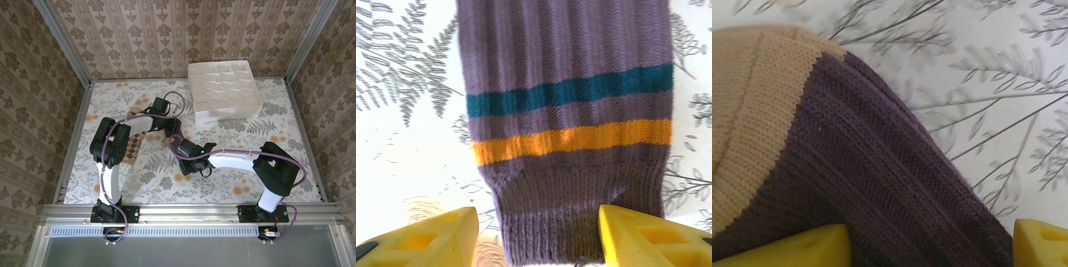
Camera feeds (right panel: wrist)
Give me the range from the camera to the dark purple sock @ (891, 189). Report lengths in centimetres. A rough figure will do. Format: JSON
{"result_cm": 9}
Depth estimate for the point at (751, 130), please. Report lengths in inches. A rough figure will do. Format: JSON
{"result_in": 3}
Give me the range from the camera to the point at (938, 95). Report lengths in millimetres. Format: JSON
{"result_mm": 109}
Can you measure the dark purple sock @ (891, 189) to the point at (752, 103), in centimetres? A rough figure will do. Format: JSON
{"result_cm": 4}
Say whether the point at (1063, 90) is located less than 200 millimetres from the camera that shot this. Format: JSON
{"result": true}
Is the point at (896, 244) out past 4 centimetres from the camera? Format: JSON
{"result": true}
